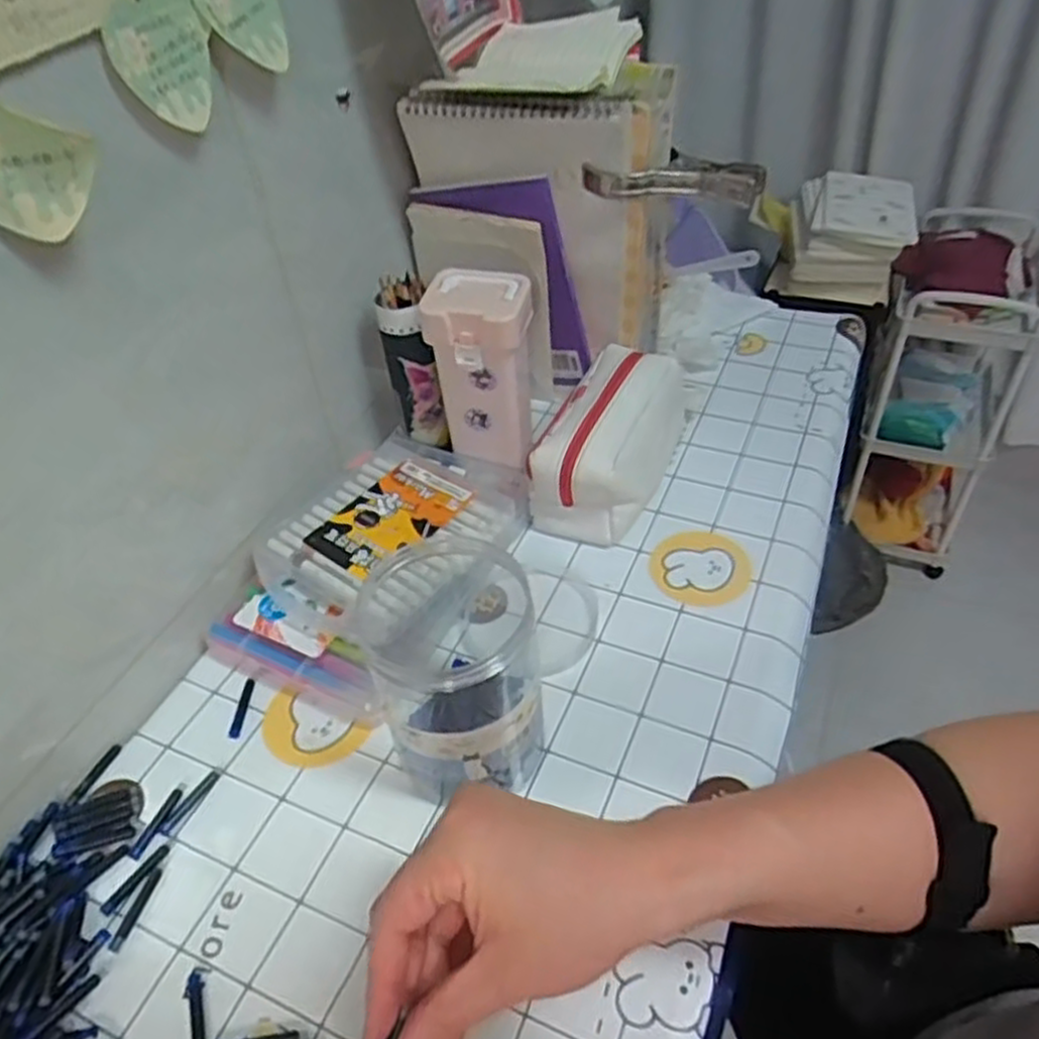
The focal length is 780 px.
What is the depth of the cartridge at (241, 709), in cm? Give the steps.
Edges: (251, 678), (232, 739)
Physical span ≈ 4.6 cm
Apparent span = sqrt((251 - 232)^2 + (739 - 678)^2) = 64 px
Distance from the camera = focal length * physical span / apparent span = 780 * 4.6 / 64 = 56.1 cm
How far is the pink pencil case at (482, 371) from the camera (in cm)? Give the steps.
Edges: (478, 270), (477, 459)
Physical span ≈ 16.2 cm
Apparent span = sqrt((478 - 477)^2 + (459 - 270)^2) = 189 px
Distance from the camera = focal length * physical span / apparent span = 780 * 16.2 / 189 = 66.9 cm
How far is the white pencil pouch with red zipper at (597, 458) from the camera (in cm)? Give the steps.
Edges: (668, 355), (552, 534)
Physical span ≈ 18.6 cm
Apparent span = sqrt((668 - 552)^2 + (534 - 355)^2) = 213 px
Distance from the camera = focal length * physical span / apparent span = 780 * 18.6 / 213 = 68.1 cm
